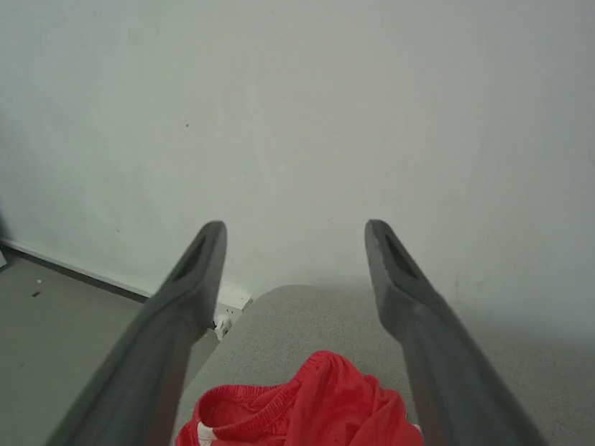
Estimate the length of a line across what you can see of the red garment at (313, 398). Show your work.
Actual size ≈ 21.6 cm
Edge pixels: (199, 398), (402, 398)
Apparent size = 402 - 199 = 203 px
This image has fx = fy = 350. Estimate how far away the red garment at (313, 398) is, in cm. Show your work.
Depth = focal length * actual size / apparent size = 350 * 21.6 / 203 = 37.2 cm
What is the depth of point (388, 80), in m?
0.493
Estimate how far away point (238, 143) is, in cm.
65.3
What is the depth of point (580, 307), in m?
0.537
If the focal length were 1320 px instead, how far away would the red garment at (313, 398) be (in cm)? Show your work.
Depth = focal length * actual size / apparent size = 1320 * 21.6 / 203 = 140.5 cm
